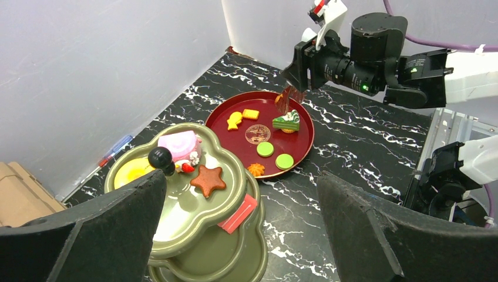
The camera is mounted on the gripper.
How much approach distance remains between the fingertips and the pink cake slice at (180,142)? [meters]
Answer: Around 0.155 meters forward.
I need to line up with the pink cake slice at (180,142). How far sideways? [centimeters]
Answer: Best guess: 9.0 centimeters left.
